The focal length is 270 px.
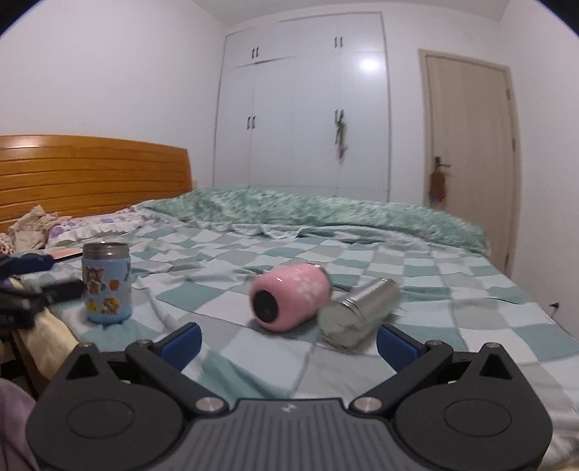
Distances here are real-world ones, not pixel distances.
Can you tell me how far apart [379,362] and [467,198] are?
218.2cm

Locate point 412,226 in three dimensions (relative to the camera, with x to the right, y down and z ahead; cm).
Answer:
(48.7, -14.1, 98.6)

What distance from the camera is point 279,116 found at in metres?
2.276

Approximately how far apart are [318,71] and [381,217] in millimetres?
1885

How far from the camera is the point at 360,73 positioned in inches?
75.61

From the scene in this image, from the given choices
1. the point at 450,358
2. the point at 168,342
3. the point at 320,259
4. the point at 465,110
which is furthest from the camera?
the point at 465,110

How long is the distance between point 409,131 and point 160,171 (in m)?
2.063

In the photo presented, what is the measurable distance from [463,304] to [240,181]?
2.458m

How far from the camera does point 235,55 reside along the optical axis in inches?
89.92

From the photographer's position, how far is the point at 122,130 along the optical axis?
5.032 ft

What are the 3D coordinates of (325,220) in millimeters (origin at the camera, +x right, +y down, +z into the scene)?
(148, -173, 1106)

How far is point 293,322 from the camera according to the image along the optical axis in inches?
13.67

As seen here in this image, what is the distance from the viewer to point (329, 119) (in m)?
2.124

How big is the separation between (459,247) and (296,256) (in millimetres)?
677

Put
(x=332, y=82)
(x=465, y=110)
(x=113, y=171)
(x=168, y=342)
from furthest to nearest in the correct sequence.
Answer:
(x=332, y=82)
(x=465, y=110)
(x=113, y=171)
(x=168, y=342)

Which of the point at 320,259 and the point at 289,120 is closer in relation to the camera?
the point at 320,259

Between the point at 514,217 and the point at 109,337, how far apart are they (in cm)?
263.4

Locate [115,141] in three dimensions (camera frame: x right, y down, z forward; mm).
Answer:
(-1208, -835, 1440)

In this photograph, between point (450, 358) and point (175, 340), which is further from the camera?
point (175, 340)

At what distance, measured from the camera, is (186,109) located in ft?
6.907

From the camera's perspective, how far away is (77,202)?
121.0cm

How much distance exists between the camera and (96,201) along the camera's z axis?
1.342 m

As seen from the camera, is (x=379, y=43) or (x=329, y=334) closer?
(x=329, y=334)
